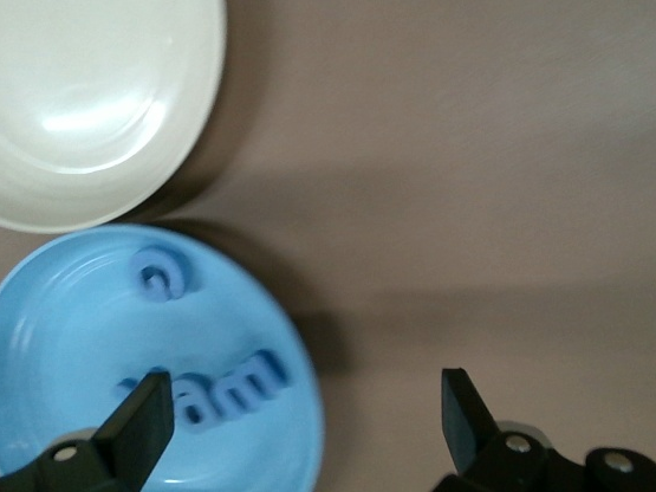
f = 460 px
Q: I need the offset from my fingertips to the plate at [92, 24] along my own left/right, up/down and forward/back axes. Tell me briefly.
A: Move 11.3 cm left, 14.5 cm up and 8.5 cm forward.
